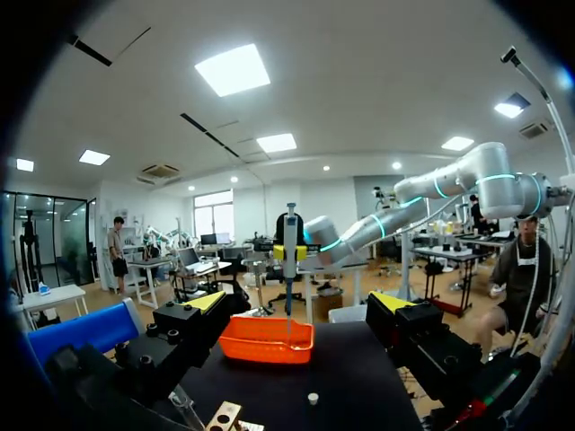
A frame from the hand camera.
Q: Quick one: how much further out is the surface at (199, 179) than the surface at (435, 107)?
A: around 2.34 meters
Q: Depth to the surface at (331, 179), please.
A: around 5.37 meters
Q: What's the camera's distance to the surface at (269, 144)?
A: around 3.06 meters
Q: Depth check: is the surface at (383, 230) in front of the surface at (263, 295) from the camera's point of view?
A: yes
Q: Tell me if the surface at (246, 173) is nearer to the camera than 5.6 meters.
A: yes
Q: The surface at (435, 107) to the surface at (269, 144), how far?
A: around 2.75 meters
